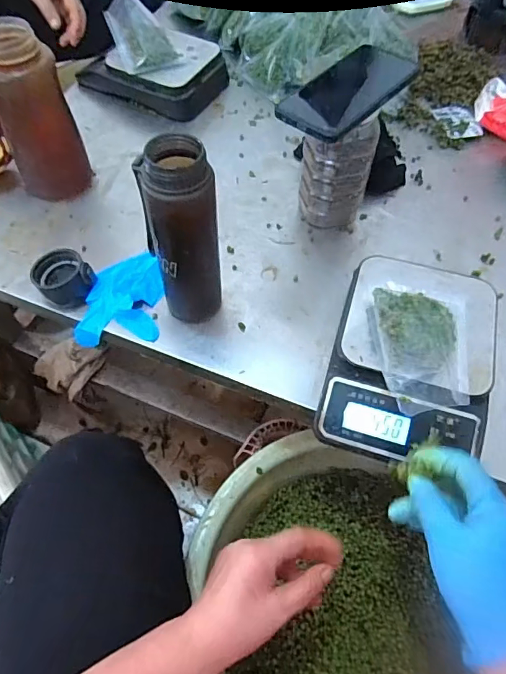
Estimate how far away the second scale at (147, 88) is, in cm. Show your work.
Endpoints: (77, 75), (229, 82)
True size ≈ 25.0 cm
Size in pixels = √((229 - 77)² + (82 - 75)²) = 152 px
Focal length ≈ 470 px
Depth = focal length · true size / size in pixels = 470 · 25.0 / 152 = 77.3 cm
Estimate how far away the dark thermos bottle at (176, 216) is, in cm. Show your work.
Endpoints: (165, 133), (204, 322)
True size ≈ 18.9 cm
Size in pixels = √((204 - 165)² + (322 - 133)²) = 193 px
Depth = focal length · true size / size in pixels = 470 · 18.9 / 193 = 46.0 cm
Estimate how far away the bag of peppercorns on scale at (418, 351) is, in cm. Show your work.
Endpoints: (389, 289), (413, 415)
True size ≈ 12.0 cm
Size in pixels = √((413 - 389)² + (415 - 289)²) = 128 px
Depth = focal length · true size / size in pixels = 470 · 12.0 / 128 = 44.1 cm
